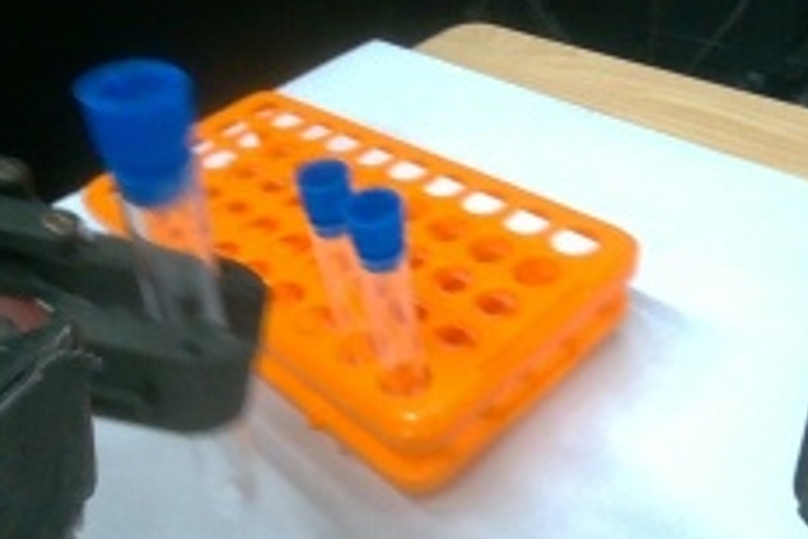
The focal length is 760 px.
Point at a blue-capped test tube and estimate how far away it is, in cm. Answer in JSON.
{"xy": [134, 96], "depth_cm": 12.3}
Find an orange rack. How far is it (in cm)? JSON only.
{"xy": [519, 264], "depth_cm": 28.0}
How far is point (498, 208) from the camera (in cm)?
33.7
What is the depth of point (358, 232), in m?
0.199
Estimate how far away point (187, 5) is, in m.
1.139
